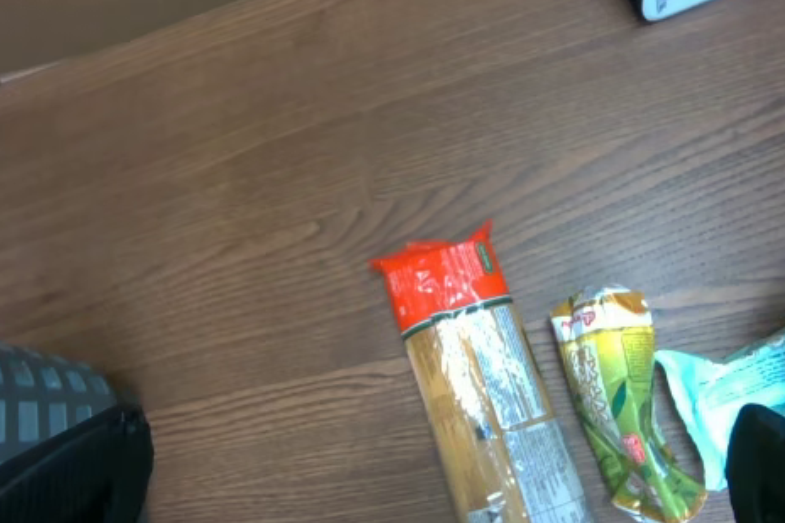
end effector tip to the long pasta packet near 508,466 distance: 26.6cm
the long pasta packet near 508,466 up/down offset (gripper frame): down by 20.0cm
